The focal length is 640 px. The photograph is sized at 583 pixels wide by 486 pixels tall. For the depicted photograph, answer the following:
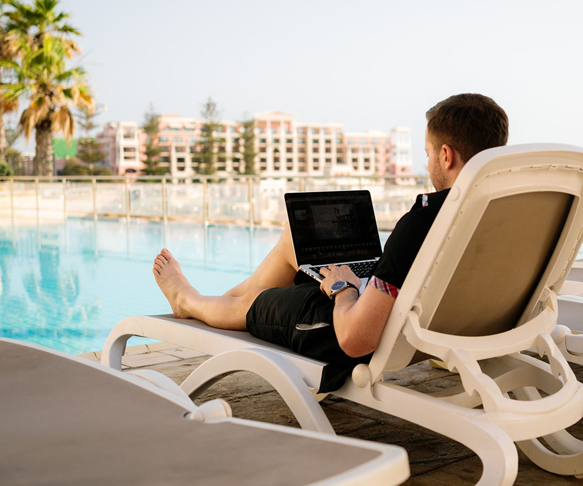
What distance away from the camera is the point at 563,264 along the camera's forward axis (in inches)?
63.4

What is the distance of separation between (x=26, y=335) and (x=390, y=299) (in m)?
3.78

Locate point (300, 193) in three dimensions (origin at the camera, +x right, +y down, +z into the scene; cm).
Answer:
(3, -16, 212)

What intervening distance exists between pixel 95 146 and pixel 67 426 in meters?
55.9

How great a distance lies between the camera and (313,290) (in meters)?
1.84

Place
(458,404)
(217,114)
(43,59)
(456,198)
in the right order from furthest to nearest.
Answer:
(217,114) > (43,59) > (458,404) > (456,198)

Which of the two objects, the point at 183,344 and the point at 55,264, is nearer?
the point at 183,344

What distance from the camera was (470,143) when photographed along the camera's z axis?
63.6 inches

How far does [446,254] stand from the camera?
4.53ft

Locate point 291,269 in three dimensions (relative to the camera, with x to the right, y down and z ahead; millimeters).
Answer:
(-1, 91, 2232)

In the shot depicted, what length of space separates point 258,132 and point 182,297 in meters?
69.1

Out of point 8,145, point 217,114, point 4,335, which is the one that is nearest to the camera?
point 4,335

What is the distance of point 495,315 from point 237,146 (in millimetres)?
61132

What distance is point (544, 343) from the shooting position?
1587 mm

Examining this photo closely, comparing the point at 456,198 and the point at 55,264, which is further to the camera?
the point at 55,264

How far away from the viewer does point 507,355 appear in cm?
171

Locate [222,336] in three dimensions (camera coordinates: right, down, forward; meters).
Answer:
(-0.21, 0.28, 1.94)

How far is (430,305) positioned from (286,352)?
48 cm

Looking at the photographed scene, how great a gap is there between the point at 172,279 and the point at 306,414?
1.13 metres

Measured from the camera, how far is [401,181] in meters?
11.2

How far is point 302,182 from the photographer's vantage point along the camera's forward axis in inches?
446

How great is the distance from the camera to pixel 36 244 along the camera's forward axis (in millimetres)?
9906

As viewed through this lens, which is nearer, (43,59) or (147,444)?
(147,444)
